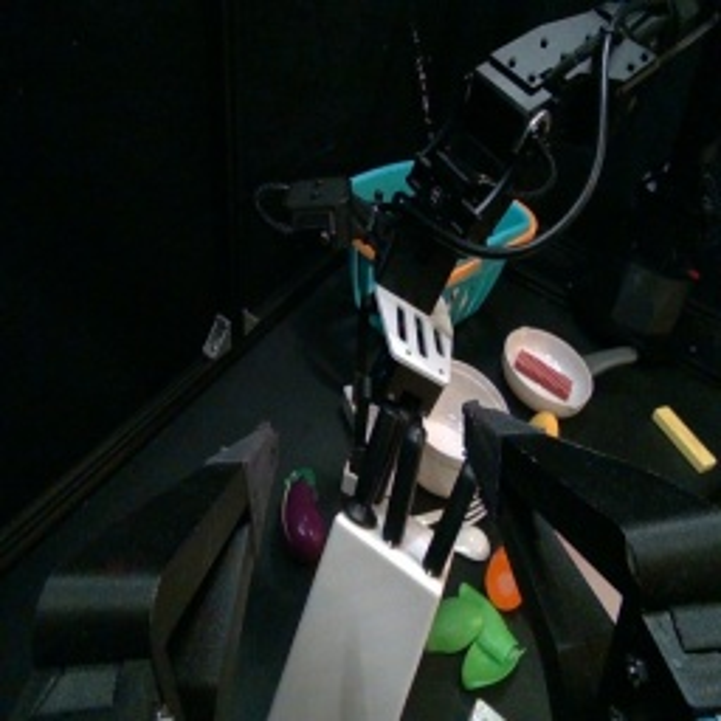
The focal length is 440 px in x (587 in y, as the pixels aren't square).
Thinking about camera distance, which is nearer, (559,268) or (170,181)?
(170,181)

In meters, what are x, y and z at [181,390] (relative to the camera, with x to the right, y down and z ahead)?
(-0.184, 0.020, 0.451)

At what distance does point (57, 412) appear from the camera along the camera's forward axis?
355 millimetres

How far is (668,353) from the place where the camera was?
621mm

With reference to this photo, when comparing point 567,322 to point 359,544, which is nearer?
point 359,544

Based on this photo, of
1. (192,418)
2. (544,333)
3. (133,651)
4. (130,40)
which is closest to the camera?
(133,651)

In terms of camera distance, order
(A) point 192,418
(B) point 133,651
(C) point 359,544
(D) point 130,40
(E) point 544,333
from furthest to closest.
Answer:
(E) point 544,333 > (A) point 192,418 > (D) point 130,40 > (C) point 359,544 > (B) point 133,651

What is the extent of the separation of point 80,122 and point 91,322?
0.381 ft

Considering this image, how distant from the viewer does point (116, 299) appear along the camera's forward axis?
373mm

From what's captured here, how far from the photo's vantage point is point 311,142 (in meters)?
0.550

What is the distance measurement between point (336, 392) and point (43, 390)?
271mm

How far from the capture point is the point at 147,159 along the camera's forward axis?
360 millimetres

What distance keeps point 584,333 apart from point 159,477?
0.580m

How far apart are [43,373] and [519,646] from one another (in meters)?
0.408

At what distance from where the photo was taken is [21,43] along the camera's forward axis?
0.873 feet

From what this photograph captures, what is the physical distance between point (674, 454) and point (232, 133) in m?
0.562

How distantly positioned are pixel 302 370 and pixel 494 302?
31.1 centimetres

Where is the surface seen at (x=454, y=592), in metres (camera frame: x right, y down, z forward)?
(0.080, 0.148, 0.378)

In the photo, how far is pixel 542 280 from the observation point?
2.301 ft

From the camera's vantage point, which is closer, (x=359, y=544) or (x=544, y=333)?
(x=359, y=544)

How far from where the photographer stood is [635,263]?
0.630 m

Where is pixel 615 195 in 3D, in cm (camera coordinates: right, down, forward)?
(44.5, -22.2, 76.9)

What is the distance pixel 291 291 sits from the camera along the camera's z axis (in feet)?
1.886
